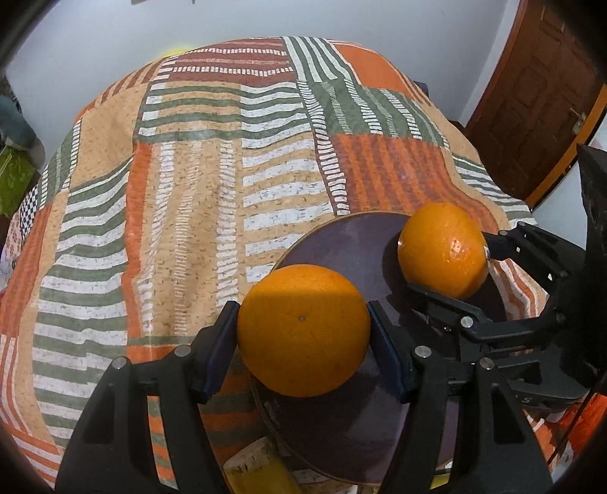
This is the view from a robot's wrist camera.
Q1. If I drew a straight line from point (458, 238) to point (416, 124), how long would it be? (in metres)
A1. 0.225 m.

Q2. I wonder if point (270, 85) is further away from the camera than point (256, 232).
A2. Yes.

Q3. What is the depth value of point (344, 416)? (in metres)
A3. 0.109 m.

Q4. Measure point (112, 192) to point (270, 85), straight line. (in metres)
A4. 0.230 m.

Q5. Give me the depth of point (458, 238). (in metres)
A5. 0.109 m.

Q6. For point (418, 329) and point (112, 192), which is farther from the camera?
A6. Point (112, 192).

